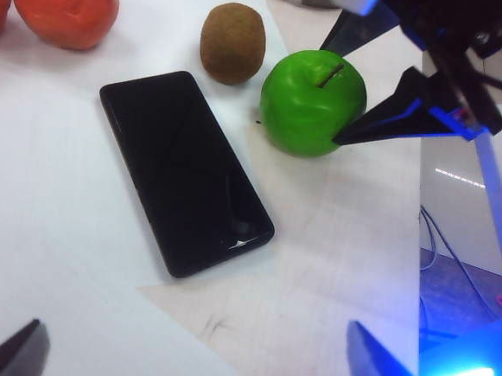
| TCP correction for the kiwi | Right 0.7cm; up 1.4cm. |
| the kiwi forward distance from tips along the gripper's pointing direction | 26.5cm. |
